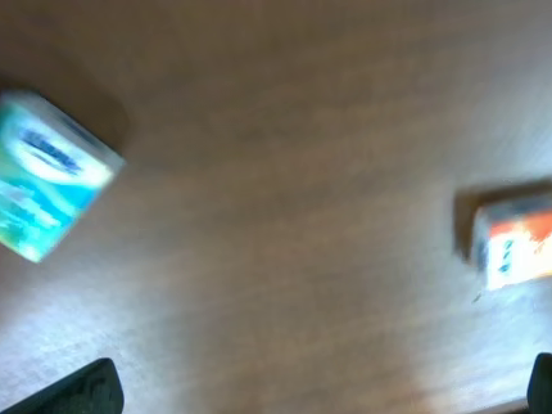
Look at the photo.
(1) In the approach direction, what's the distance between the fingertips and the green tissue pack at 35,172 in centimetres?
Solution: 12.7 cm.
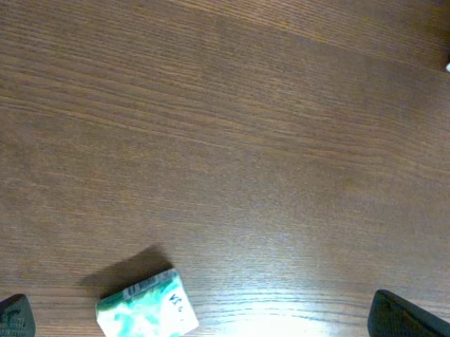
(2) In the approach direction, what's the distance between the fingertips and the green tissue pack at 145,313 in centimetres?
Solution: 13.8 cm.
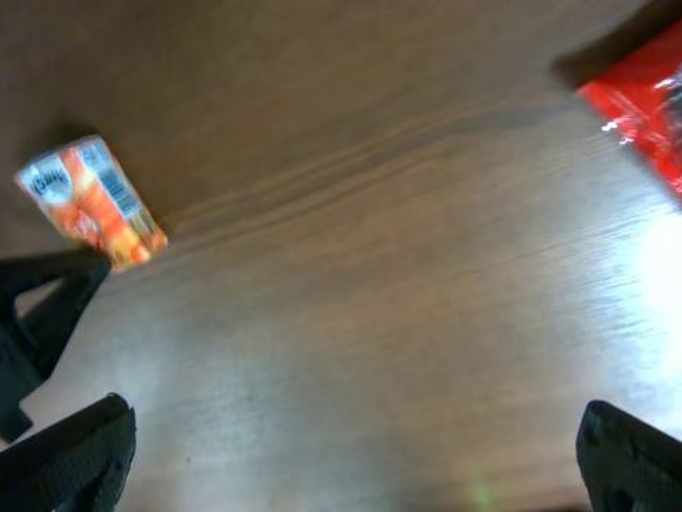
(3) In the approach direction, what's the distance between the fingertips and the crinkly orange-white packet at 78,187 in centimetres?
Solution: 18.2 cm.
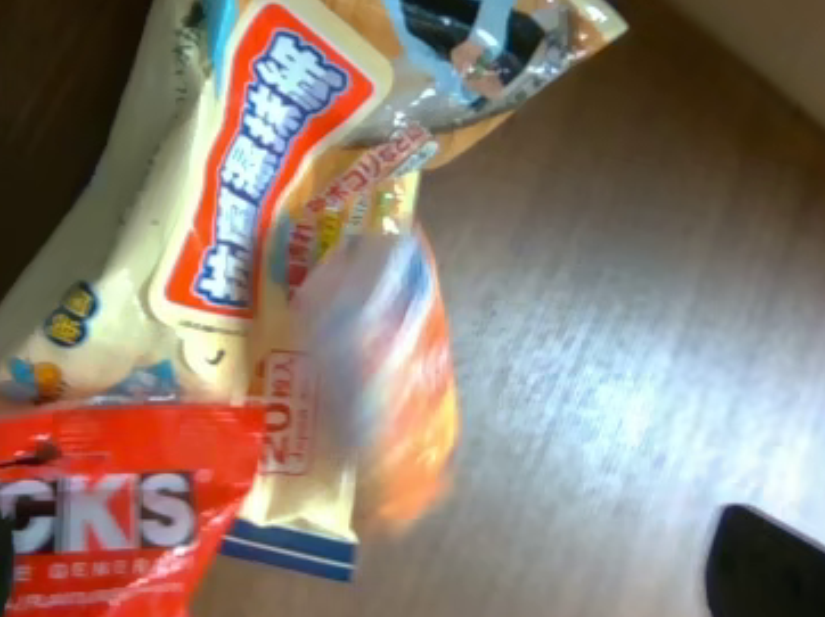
(4) In the approach direction, what's the distance between the fingertips and the bag at 117,481 in centimetres?
Solution: 7.6 cm.
